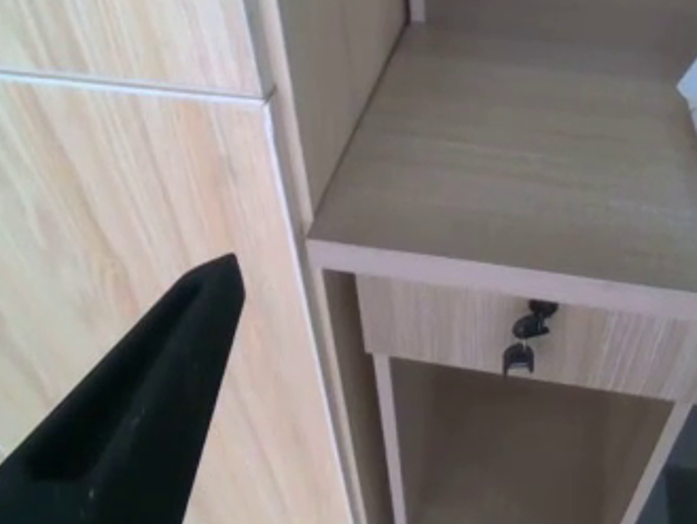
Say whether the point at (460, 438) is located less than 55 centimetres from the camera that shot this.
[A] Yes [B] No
[B] No
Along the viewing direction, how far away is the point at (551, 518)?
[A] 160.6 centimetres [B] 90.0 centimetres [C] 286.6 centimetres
[B] 90.0 centimetres
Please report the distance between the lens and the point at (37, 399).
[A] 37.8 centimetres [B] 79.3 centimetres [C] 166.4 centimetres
[B] 79.3 centimetres
